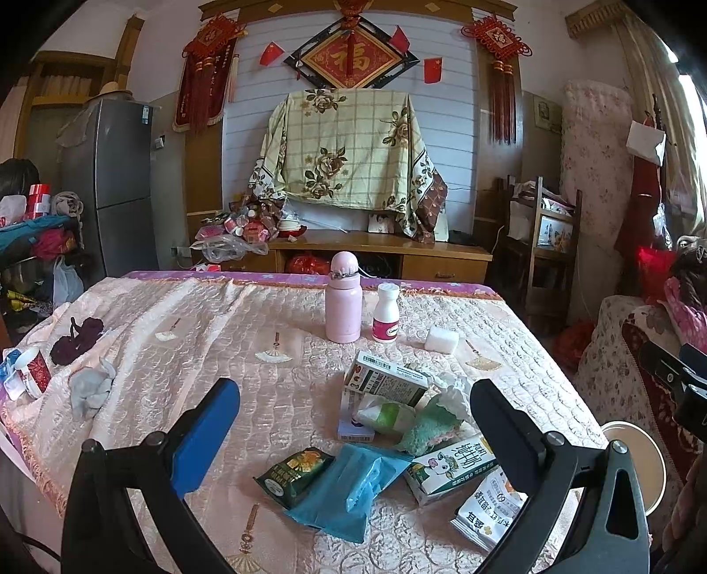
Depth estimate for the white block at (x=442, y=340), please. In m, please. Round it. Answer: 0.47
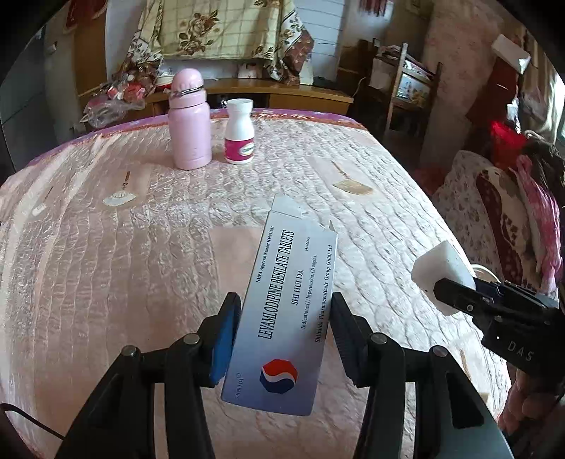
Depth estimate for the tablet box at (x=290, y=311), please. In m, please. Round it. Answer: 0.10
